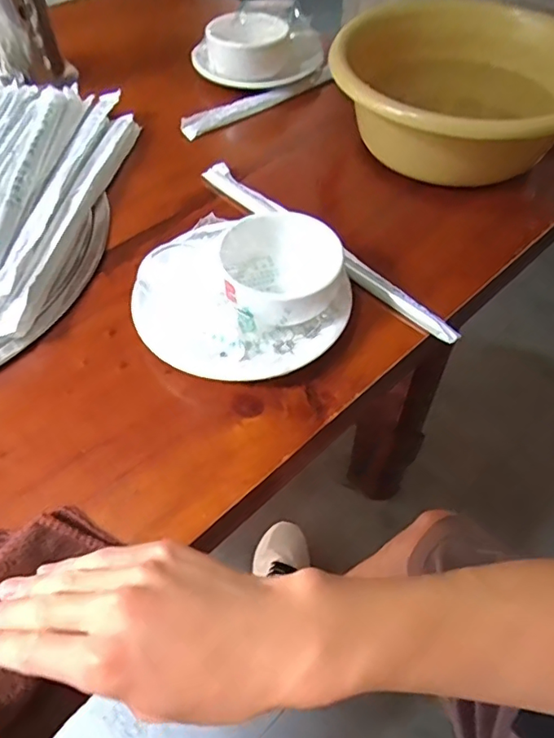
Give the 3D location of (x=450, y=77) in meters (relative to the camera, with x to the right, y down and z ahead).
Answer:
(0.206, -0.344, 0.636)

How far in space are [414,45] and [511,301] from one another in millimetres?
853

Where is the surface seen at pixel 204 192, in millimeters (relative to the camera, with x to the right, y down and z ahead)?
(-71, -172, 525)

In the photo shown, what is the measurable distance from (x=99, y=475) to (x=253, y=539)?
0.769 m

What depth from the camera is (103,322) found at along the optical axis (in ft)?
1.378

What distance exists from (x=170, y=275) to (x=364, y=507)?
0.799m

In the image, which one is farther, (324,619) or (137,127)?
(137,127)

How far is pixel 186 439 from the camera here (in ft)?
1.189

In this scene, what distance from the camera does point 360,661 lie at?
250 millimetres

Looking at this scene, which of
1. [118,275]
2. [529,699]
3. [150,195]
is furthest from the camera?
[150,195]

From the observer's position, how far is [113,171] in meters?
0.529

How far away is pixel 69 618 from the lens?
0.252 meters

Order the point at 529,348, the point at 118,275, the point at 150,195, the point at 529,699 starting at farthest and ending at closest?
1. the point at 529,348
2. the point at 150,195
3. the point at 118,275
4. the point at 529,699

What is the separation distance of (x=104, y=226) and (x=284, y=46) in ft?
0.980

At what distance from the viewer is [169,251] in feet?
1.302

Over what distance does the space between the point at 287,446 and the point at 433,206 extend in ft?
0.938

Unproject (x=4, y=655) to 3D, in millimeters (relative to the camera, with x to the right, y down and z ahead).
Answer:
(-130, 137, 257)

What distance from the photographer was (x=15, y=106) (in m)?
0.529

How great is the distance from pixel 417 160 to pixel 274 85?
0.226 meters

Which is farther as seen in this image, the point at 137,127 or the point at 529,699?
the point at 137,127

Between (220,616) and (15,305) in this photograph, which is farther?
(15,305)

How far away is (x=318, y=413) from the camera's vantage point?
374 mm

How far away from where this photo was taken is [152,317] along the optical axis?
39.0 cm
